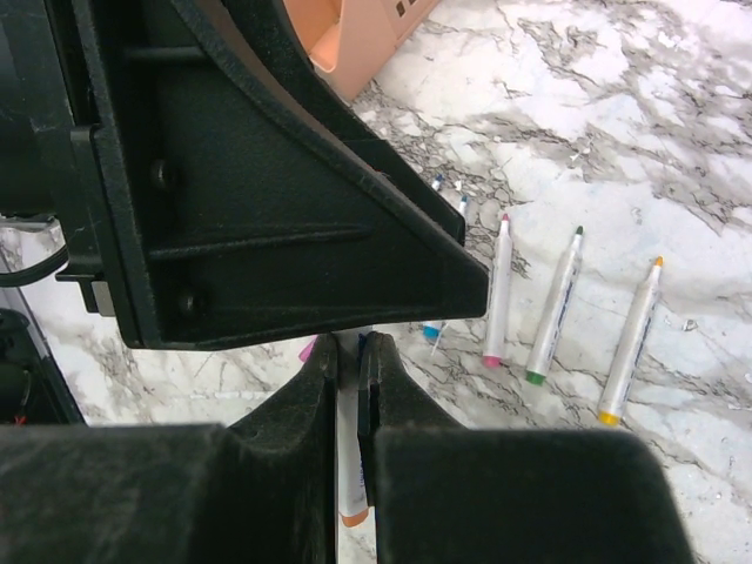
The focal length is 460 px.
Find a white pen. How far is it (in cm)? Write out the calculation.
Position in the image: (555, 310)
Opposite edges: (533, 384), (580, 226)
Apparent span = sqrt((580 - 533)**2 + (384 - 226)**2) = 165 px
Physical span ~ 11.3 cm
Depth = focal length * physical span / apparent span = 460 * 11.3 / 165 = 31.5 cm
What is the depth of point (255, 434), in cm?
7.1
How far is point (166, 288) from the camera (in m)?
0.105
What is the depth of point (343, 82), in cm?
40.2
